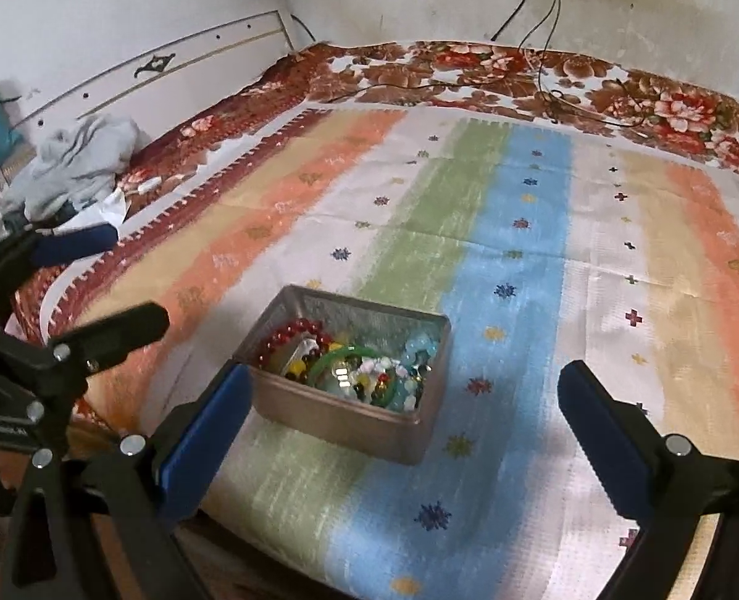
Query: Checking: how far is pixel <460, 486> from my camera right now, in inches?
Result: 9.3 inches
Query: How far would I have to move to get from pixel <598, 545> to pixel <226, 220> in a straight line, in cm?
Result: 57.1 centimetres
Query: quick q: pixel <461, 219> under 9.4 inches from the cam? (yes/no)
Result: no
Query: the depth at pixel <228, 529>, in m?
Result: 0.244 metres
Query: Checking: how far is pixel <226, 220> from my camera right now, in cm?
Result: 52.2 centimetres
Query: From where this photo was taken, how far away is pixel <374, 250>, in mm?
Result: 435 millimetres
